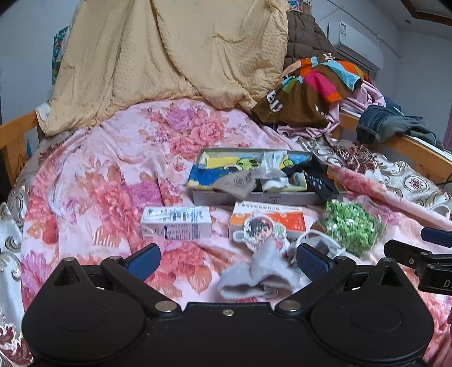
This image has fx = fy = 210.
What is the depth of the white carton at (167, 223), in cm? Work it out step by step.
Real size ≈ 11.1 cm
Edges: (141, 223), (212, 223)
Size in the image = 212 - 141 = 71 px
Distance from the camera = focal length × real size / size in the image = 210 × 11.1 / 71 = 32.8 cm
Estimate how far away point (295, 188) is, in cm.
42.7
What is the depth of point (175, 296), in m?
0.223
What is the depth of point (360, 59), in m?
1.424
